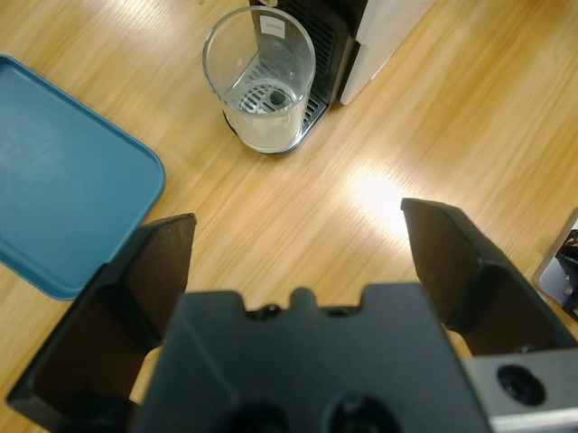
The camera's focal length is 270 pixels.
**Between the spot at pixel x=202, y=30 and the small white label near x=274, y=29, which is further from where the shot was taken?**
The spot at pixel x=202, y=30

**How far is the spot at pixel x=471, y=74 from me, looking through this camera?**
About 0.291 m

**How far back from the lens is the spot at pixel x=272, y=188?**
About 0.278 m

